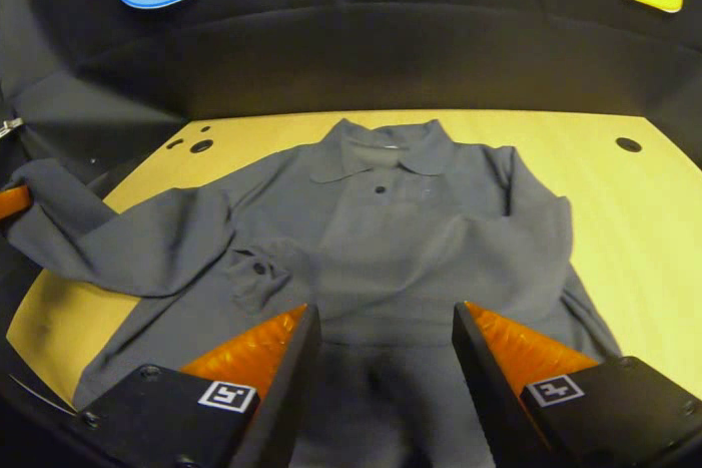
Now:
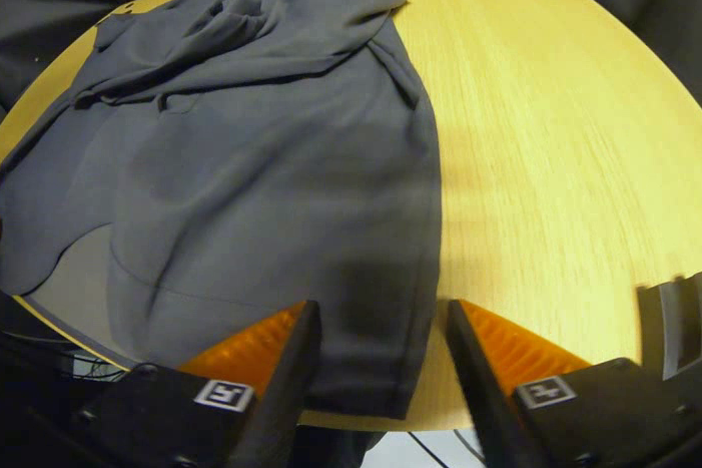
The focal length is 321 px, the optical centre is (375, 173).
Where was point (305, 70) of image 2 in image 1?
hidden
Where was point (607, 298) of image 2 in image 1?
out of view
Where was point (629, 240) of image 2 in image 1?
out of view
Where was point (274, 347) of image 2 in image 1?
on the gripper
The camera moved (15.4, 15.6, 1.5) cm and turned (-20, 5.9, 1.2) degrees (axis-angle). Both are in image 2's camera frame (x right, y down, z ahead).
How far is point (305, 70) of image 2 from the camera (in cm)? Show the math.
In image 1: hidden, so can't triangulate
Depth ≈ 23.4 cm
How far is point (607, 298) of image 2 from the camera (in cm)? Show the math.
In image 1: out of view, so can't triangulate
Depth ≈ 12.5 cm
